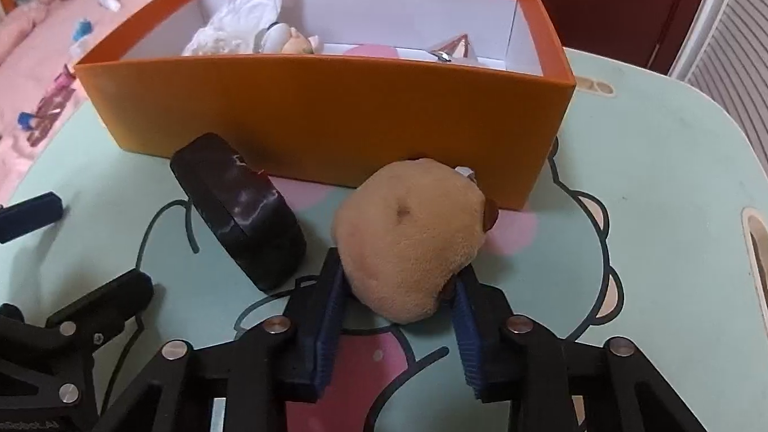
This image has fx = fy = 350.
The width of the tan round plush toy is 42 mm.
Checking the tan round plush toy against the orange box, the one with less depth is the tan round plush toy.
